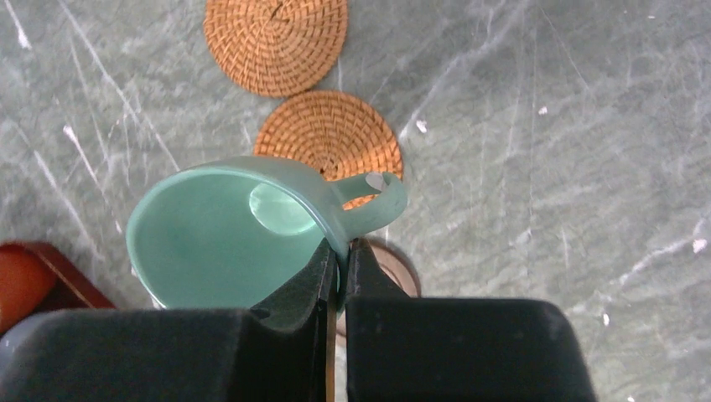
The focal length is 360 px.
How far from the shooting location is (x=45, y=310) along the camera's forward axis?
312 millimetres

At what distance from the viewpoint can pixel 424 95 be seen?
0.239 metres

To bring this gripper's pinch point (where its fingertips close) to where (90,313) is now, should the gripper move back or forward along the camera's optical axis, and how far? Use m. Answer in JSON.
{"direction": "back", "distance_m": 0.115}

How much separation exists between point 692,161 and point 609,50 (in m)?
0.087

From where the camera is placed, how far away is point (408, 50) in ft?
0.769

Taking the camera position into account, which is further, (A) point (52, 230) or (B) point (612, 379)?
(A) point (52, 230)

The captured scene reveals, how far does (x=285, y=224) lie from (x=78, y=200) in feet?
0.747

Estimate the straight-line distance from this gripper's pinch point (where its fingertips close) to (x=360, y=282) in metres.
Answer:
0.056

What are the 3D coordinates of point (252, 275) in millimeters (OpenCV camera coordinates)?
(-53, 37, 176)

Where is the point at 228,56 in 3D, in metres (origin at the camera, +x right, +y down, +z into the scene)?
(-0.092, -0.099, 0.250)

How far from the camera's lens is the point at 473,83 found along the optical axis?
0.764 feet

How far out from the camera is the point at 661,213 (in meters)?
0.233

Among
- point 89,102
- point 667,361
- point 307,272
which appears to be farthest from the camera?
point 89,102

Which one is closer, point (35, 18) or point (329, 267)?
point (329, 267)

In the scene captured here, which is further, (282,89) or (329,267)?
(282,89)

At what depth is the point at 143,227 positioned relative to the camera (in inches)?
5.58

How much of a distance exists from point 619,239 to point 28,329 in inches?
16.18

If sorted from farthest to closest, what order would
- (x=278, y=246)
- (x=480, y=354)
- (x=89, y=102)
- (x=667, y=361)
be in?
1. (x=89, y=102)
2. (x=667, y=361)
3. (x=278, y=246)
4. (x=480, y=354)

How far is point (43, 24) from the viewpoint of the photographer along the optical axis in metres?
0.269

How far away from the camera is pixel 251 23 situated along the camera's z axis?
0.242 metres

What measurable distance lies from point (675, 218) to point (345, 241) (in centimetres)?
23.2

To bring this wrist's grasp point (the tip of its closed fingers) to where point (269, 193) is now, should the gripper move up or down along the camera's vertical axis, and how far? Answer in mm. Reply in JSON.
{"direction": "up", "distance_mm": 22}

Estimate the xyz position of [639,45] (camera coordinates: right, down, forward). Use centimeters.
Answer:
(16.5, -9.2, 21.4)

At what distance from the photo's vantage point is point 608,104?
22.4 centimetres

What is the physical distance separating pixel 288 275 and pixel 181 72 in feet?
0.590

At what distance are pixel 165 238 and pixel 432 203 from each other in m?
0.167

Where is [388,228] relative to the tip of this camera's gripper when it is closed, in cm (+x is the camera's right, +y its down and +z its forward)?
(2.5, 0.2, 11.4)
